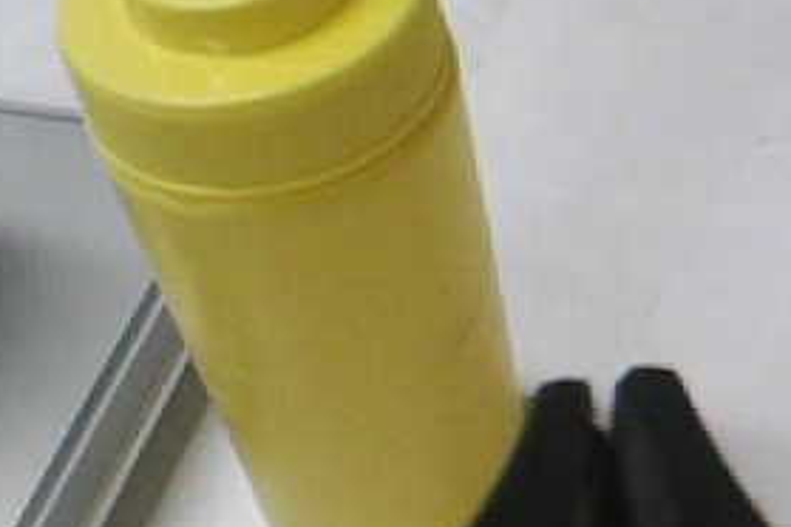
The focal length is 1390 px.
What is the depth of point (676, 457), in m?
0.096
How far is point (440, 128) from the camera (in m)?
0.234
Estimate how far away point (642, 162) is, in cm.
41.9
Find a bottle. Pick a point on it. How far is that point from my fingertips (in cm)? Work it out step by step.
Where the fingertips would meet: at (642, 486), depth ≈ 11.7 cm
Bottle: at (259, 52), depth ≈ 21.1 cm
Ahead = object depth − fingertip depth = 21.1 − 11.7 = 9.4 cm
Right of the fingertips ≈ -5.6 cm
Down from the fingertips ≈ -4.0 cm
Distance = √(ahead² + right² + down²) = √(9.4² + (-5.6)² + (-4.0)²) = 11.6 cm
